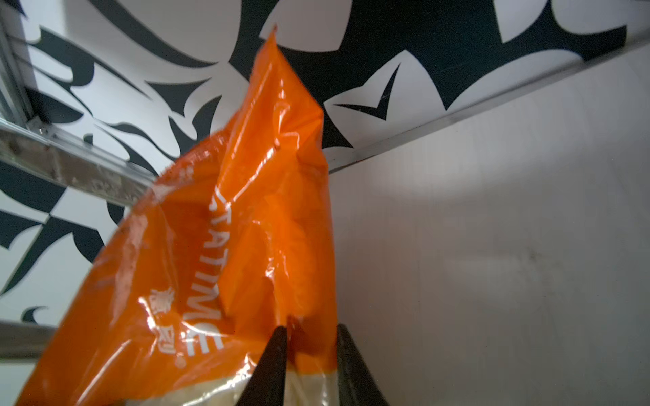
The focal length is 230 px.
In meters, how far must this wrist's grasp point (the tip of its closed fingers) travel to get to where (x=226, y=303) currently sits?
0.048

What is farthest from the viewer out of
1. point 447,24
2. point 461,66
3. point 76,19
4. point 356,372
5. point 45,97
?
point 45,97

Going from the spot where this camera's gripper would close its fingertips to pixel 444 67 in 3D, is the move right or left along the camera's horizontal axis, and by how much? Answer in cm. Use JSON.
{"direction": "right", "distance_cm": 12.9}

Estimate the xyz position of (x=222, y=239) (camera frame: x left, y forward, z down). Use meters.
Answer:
(0.050, 0.128, 0.018)

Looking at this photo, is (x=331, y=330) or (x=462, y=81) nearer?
(x=331, y=330)

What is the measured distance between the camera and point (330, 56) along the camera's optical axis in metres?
0.238

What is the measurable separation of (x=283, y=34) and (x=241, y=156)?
0.173 m

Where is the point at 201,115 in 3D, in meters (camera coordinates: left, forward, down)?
(0.174, 0.364, -0.135)

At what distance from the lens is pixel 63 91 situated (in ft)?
1.250

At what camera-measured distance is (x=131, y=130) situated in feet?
1.451

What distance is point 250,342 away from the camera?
112 mm

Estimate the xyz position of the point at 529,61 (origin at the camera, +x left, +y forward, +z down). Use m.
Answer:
(-0.190, 0.198, -0.117)

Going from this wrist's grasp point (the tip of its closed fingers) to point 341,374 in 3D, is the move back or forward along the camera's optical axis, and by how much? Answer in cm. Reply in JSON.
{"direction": "back", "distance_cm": 1.9}

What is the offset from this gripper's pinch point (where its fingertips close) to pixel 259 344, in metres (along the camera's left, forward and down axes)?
(0.024, 0.017, 0.013)

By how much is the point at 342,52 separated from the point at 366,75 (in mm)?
34

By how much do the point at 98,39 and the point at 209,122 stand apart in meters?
0.148

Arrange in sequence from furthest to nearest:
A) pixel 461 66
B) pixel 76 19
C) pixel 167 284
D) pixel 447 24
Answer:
pixel 76 19 → pixel 461 66 → pixel 447 24 → pixel 167 284

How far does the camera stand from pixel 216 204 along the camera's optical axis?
131 mm

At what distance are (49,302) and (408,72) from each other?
75.9cm

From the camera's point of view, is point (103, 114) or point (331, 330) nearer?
point (331, 330)

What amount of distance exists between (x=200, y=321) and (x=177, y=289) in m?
0.020

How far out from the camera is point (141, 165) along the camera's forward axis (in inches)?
22.50

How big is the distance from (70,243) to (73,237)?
0.012 meters

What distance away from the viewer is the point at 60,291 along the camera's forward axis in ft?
1.601

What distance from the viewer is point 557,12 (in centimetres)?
16.9

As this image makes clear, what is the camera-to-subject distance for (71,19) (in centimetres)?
26.5
